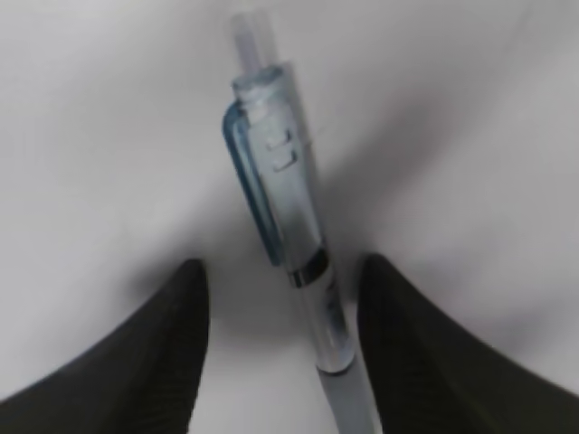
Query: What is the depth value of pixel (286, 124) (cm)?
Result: Estimated at 9.2 centimetres.
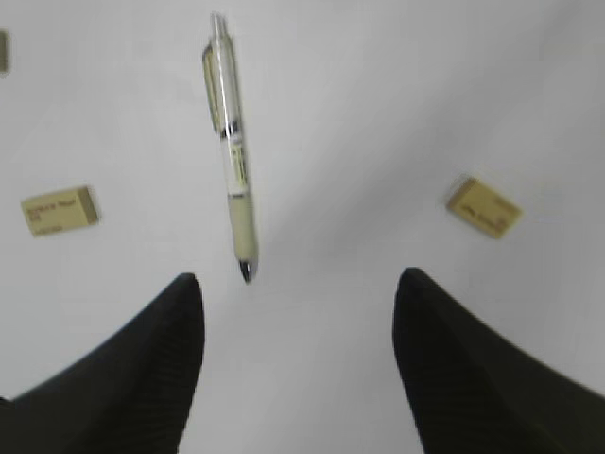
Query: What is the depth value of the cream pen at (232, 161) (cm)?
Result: Estimated at 24.3 centimetres.
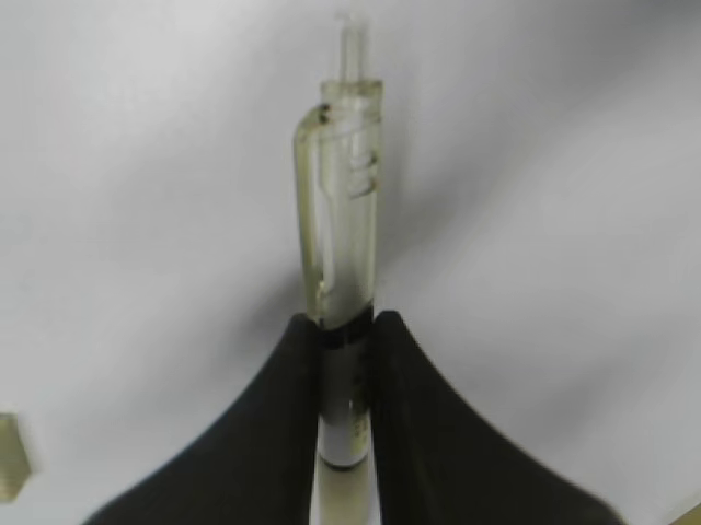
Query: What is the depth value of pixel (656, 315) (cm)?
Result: Estimated at 14.1 centimetres.
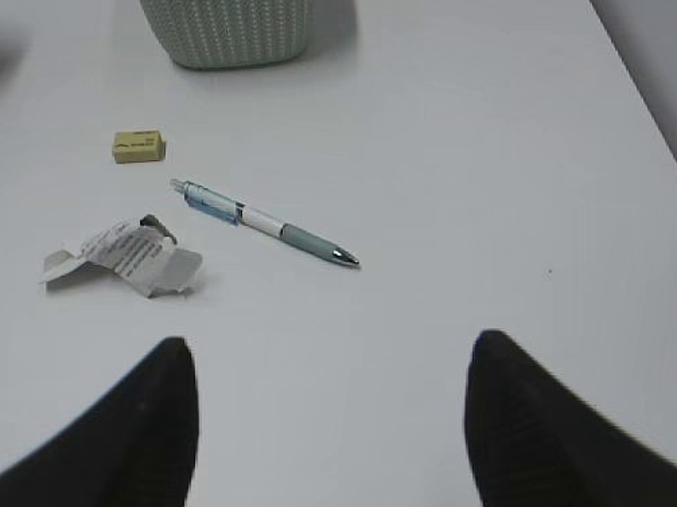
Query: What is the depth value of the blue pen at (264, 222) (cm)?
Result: Estimated at 43.5 centimetres.
